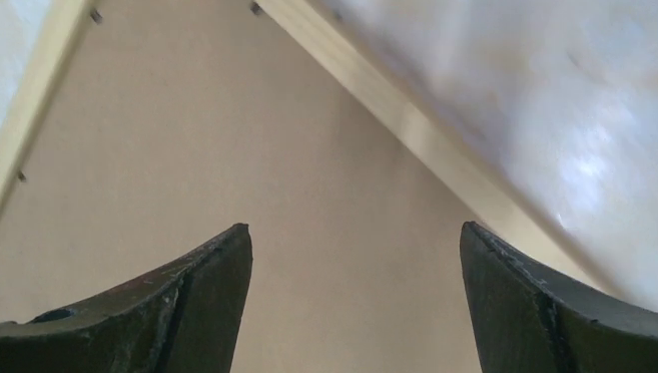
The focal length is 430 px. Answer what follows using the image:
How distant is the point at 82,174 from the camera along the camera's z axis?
0.27 metres

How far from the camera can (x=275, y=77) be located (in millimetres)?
201

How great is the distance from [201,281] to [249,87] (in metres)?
0.12

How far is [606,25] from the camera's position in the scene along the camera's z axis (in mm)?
148

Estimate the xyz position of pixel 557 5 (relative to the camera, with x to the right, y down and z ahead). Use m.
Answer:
(0.085, -0.068, 0.151)

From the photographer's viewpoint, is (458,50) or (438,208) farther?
(438,208)

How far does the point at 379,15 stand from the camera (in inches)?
6.91

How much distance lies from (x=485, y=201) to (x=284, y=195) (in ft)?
0.32

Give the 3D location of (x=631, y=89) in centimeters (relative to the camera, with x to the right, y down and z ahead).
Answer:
(11.5, -3.7, 15.3)

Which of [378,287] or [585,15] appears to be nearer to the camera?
[585,15]

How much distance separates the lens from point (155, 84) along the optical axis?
22.7cm

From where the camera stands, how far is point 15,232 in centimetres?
31.5

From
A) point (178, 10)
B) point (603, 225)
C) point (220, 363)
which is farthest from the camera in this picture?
point (178, 10)

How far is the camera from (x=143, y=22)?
0.22 metres

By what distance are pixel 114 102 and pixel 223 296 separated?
16.6 centimetres

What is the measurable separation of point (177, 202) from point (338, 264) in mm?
98

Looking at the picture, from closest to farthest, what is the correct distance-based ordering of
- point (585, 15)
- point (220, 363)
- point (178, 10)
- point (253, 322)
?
point (220, 363) < point (585, 15) < point (178, 10) < point (253, 322)

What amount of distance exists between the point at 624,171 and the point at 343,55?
0.13 meters

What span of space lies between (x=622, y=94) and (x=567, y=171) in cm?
3.6

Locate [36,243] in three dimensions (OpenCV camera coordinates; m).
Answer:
(-0.197, 0.038, 0.311)

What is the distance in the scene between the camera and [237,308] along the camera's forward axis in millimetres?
134

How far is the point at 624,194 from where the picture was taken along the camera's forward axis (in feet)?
0.55

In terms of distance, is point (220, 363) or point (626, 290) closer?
point (220, 363)
